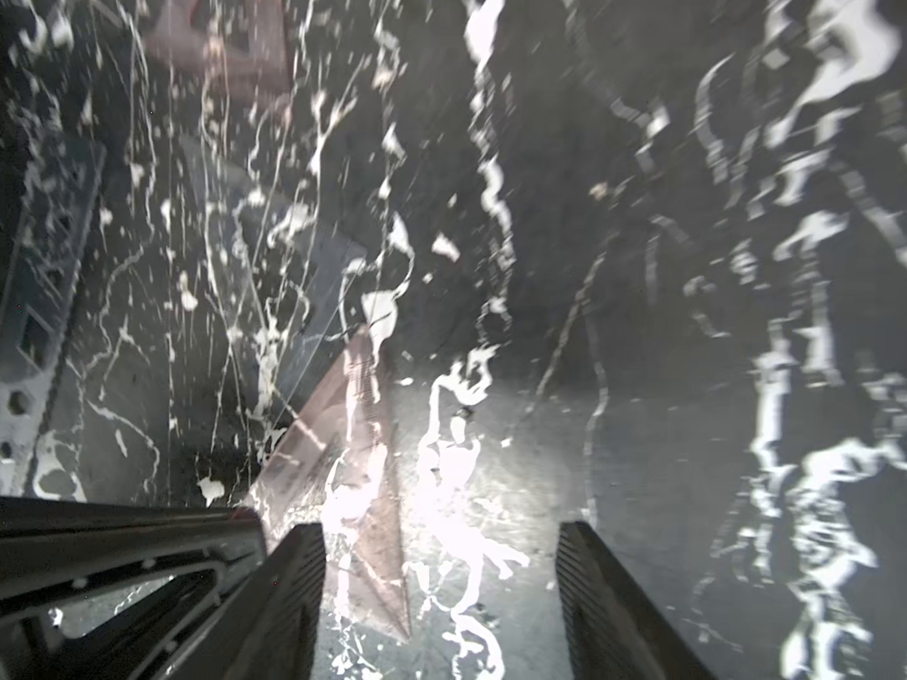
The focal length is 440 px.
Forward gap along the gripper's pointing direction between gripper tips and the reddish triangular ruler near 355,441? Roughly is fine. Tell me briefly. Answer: Around 3 inches to go.
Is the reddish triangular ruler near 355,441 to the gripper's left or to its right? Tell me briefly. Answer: Left, that's it.
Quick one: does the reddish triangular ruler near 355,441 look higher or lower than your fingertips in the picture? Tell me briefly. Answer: In the picture, the reddish triangular ruler near 355,441 appears higher than the fingertips.
